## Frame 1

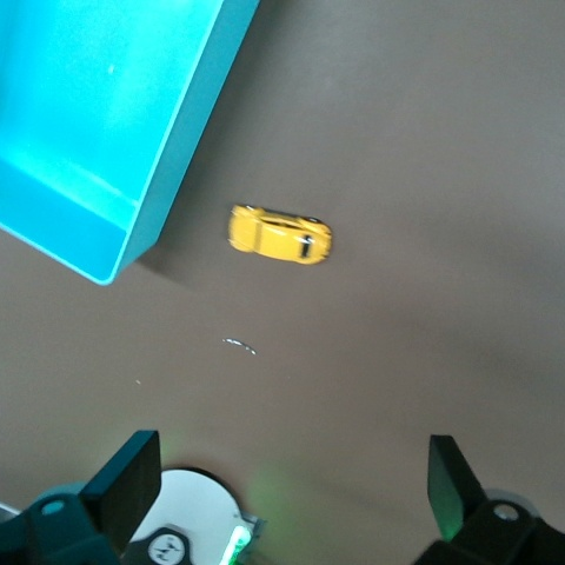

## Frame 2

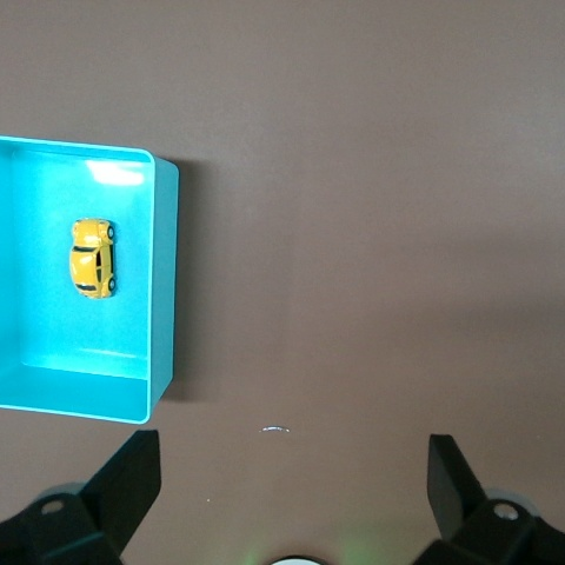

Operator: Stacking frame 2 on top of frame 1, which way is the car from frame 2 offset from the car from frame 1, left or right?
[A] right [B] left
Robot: B
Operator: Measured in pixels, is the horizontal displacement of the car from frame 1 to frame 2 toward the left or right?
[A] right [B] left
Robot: B
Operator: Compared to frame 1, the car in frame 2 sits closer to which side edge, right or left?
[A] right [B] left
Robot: B
